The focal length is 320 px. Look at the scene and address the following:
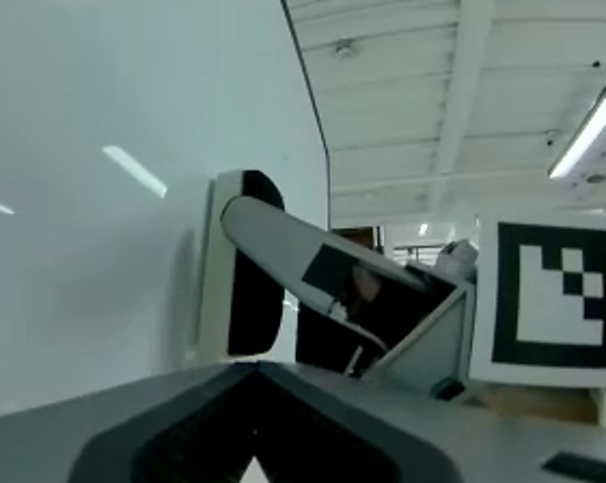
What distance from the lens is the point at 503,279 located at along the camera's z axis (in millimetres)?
116

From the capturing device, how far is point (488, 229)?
0.406 feet

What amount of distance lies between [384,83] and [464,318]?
8.089 ft

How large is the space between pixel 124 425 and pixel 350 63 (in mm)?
2370

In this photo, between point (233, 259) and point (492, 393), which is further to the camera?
point (233, 259)

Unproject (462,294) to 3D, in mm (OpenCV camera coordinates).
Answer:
(60, 20, 119)

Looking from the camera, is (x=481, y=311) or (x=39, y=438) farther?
(x=481, y=311)

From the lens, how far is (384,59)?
2001 millimetres

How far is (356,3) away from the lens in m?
1.580

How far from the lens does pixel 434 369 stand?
114 mm

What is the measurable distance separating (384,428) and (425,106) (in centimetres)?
277.7

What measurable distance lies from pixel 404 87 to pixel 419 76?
0.477 ft

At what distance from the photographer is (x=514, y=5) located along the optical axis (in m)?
1.514

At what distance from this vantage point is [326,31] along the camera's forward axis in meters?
1.765

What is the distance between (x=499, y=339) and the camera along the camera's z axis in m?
0.110

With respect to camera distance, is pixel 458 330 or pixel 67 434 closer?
pixel 67 434

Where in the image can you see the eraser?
(246, 268)

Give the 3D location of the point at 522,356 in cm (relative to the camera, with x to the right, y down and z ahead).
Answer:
(7.9, 4.2, 10.6)
